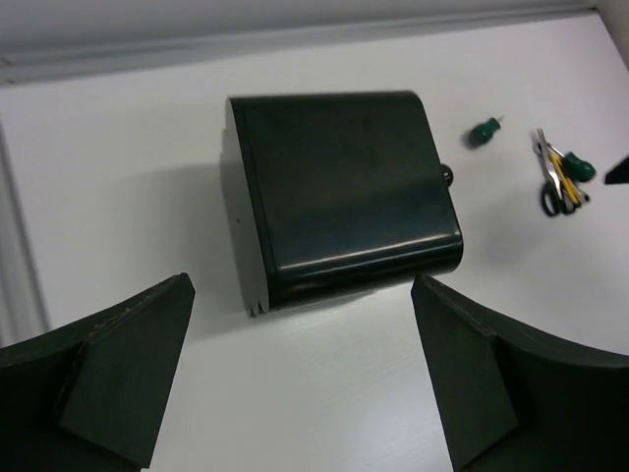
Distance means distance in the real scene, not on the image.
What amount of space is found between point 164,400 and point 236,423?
0.35m

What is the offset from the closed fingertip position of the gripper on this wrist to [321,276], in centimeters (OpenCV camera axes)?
(1.0, 1.5, 16.9)

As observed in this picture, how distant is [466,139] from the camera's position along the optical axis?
630mm

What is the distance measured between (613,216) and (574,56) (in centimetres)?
33.4

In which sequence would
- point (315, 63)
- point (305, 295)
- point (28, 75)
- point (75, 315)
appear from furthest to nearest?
point (315, 63) → point (28, 75) → point (75, 315) → point (305, 295)

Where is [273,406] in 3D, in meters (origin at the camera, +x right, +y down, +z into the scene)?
(-0.052, 0.200, 0.451)

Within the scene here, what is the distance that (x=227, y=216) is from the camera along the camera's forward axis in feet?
1.61

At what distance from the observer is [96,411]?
3.39 inches

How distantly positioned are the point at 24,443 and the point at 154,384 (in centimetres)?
5.0

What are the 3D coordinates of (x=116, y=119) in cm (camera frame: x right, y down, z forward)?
(-25.5, -14.8, 48.4)

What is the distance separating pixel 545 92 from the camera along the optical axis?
0.71 metres

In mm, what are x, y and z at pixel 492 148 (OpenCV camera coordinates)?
(292, -146, 641)

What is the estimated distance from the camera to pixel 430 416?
499 mm

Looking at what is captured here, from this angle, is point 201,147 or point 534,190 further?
point 534,190

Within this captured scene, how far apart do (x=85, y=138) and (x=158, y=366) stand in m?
0.45

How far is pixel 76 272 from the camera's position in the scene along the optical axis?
1.410 ft

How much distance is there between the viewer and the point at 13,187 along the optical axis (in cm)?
43.5

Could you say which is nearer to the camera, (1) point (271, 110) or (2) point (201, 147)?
(1) point (271, 110)

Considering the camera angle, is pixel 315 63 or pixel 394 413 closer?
pixel 394 413

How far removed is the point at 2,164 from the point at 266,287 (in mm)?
368

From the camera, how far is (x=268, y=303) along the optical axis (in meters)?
0.32

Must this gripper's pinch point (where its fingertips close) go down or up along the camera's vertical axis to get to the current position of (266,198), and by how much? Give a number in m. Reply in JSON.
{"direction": "up", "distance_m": 0.050}

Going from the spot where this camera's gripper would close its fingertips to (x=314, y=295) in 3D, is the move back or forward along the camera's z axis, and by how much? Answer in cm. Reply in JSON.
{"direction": "forward", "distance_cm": 17.5}

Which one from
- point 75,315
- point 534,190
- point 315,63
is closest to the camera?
point 75,315

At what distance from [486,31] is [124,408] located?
82.2cm

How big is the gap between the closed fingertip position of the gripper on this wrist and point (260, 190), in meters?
0.18

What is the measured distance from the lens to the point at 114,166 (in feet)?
1.54
